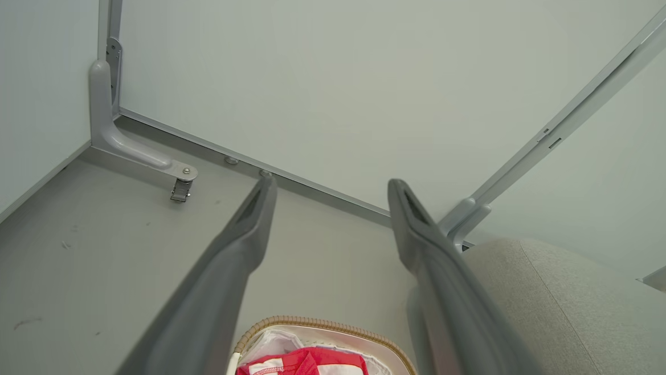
**Question:** From this vantage point, how far off is point [123, 343]? Round it. Answer in a sentence.
**Answer:** Point [123, 343] sits about 16 inches away.

**Question:** I want to know how far point [374, 99] is from the camera. Round it. Answer in a sentence.
**Answer:** That's 26 inches.

**Question:** What is the true 3D distance from point [123, 343] to point [54, 35]? Round it. Tell me briefly.
**Answer:** approx 19 inches

**Question:** Find the real distance, not the image one, between point [374, 99] and point [179, 64]. Round it. Tell me briefly.
**Answer:** Looks like 18 inches.

**Question:** Give me the depth of point [54, 35]. Round it. Tell me briefly.
**Answer:** 14 inches.

**Question:** Along the viewing direction, how far away is point [299, 185]? Round it. Answer in a sentence.
**Answer:** The depth is 35 inches.

**Question:** Tell me how far it is between point [299, 185] and point [184, 229]. Round it. Tell me briefly.
**Answer:** About 15 inches apart.

**Question:** Looking at this photo, what's the depth of point [625, 68]? Round it. Tell me briefly.
**Answer:** 24 inches from the camera.

